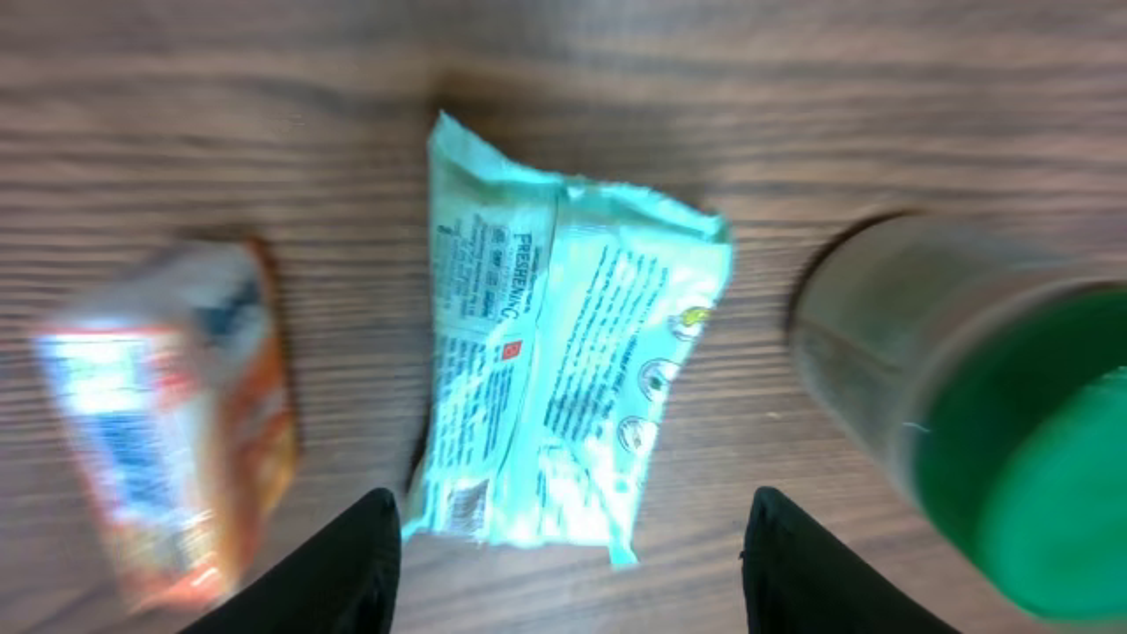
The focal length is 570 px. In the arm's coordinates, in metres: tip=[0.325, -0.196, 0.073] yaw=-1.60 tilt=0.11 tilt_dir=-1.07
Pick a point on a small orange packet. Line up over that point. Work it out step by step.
Small orange packet: at (162, 358)
Spot straight below the gripper: (541, 368)
Offset right in the picture ≈ -0.075 m
Offset up in the picture ≈ 0.018 m
Picture right, in the arm's axes = (cos(yaw), sin(yaw)) = (cos(-1.60), sin(-1.60)) = (-0.029, -1.000)
Picture up, in the arm's axes = (-sin(yaw), cos(yaw)) = (1.000, -0.029)
Move = offset right × picture right + offset up × picture up = -0.075 × (-0.029, -1.000) + 0.018 × (1.000, -0.029) = (0.020, 0.074) m
Goal = tip + move = (0.325, -0.196) + (0.020, 0.074) = (0.345, -0.122) m
Length of the move = √(0.020² + 0.074²) = 0.077 m
Lined up before moving (within 0.02 m)? 0.077 ≥ 0.02, so no
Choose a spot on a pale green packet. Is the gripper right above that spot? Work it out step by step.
Pale green packet: at (581, 266)
Spot straight below the gripper: (541, 368)
Offset right in the picture ≈ 0.009 m
Offset up in the picture ≈ 0.027 m
Picture right, in the arm's axes = (cos(yaw), sin(yaw)) = (cos(-1.60), sin(-1.60)) = (-0.029, -1.000)
Picture up, in the arm's axes = (-sin(yaw), cos(yaw)) = (1.000, -0.029)
Move = offset right × picture right + offset up × picture up = 0.009 × (-0.029, -1.000) + 0.027 × (1.000, -0.029) = (0.027, -0.010) m
Goal = tip + move = (0.325, -0.196) + (0.027, -0.010) = (0.352, -0.206) m
Length of the move = √(0.027² + (-0.010)²) = 0.029 m
Lined up (within 0.02 m)? 0.029 ≥ 0.02, so no
